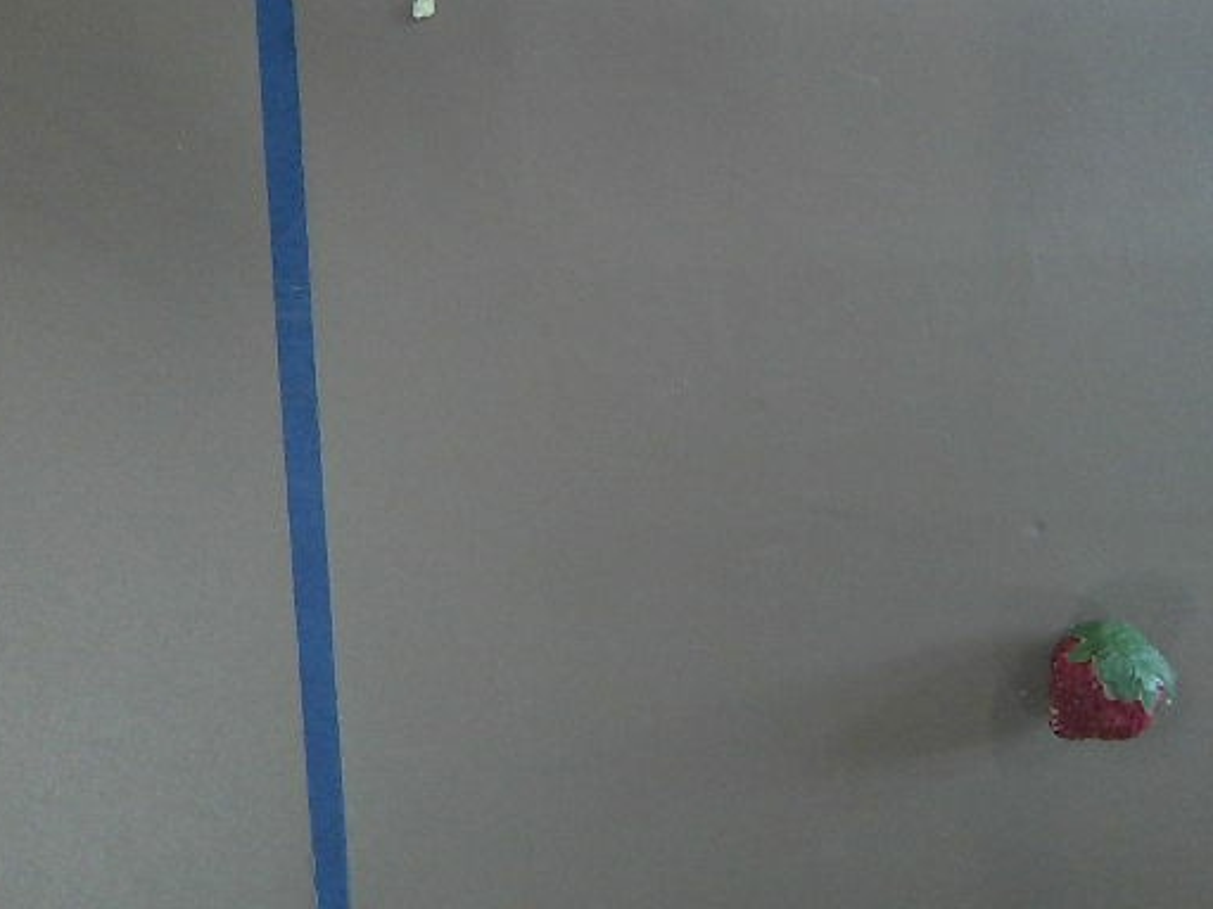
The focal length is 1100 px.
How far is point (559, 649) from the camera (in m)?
0.31
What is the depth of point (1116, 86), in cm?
30.0
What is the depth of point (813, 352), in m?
0.30
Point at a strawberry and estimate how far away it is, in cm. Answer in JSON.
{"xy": [1112, 682], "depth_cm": 29.7}
